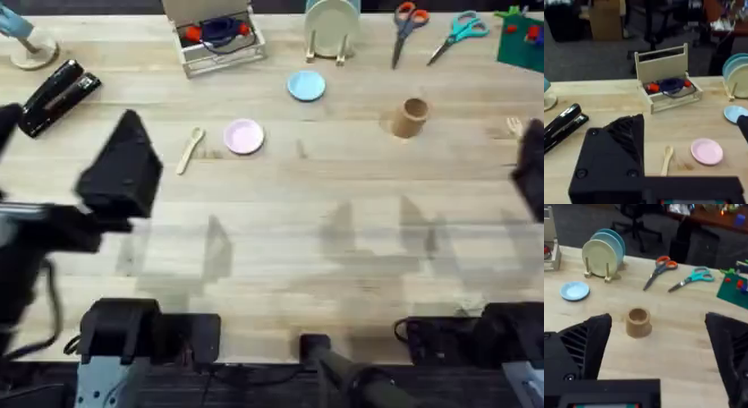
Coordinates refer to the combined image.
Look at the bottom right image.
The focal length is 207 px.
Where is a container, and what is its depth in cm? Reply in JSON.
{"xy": [638, 322], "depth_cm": 48.9}
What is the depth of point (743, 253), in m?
2.42
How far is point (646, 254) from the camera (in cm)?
224.2
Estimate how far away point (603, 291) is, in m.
0.62
